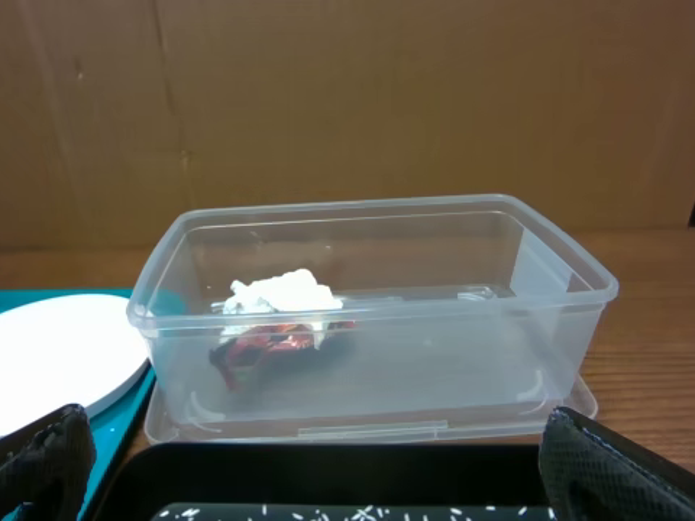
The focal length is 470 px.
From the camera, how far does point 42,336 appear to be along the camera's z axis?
16.26 inches

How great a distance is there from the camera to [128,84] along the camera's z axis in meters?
0.53

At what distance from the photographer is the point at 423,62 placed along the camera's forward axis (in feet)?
1.77

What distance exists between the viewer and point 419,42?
0.53 m

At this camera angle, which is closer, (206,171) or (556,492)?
(556,492)

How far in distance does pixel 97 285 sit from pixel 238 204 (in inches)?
7.71

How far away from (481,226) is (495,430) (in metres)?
0.20

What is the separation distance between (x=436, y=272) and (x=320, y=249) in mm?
119

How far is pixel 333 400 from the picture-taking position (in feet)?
1.06

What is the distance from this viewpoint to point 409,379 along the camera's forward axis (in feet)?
1.05

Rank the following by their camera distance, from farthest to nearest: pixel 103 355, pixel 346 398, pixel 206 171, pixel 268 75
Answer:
pixel 206 171 > pixel 268 75 > pixel 103 355 > pixel 346 398

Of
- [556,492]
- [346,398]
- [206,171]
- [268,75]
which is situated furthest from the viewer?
[206,171]

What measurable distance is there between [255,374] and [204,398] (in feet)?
0.14

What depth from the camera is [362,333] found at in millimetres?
291

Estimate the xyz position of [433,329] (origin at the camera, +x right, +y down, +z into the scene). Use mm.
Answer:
(52, 42, 294)

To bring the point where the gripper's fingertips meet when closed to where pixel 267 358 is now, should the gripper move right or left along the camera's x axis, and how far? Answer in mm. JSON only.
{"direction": "left", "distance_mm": 44}

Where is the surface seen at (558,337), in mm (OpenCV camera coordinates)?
(135, 50, 312)

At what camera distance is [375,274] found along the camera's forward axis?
476mm

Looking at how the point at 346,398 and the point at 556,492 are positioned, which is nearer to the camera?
the point at 556,492

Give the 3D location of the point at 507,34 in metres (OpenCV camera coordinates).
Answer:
(0.177, -0.251, 0.530)

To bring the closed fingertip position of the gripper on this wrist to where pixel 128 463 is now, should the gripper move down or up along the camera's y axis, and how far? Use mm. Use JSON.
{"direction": "down", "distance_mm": 77}

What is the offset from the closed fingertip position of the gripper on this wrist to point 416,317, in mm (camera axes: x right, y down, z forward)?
(47, 0, 190)

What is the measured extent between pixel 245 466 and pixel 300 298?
0.17 m

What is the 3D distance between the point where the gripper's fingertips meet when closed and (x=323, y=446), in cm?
17.9

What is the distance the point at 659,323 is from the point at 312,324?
0.35 meters

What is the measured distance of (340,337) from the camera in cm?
29.1
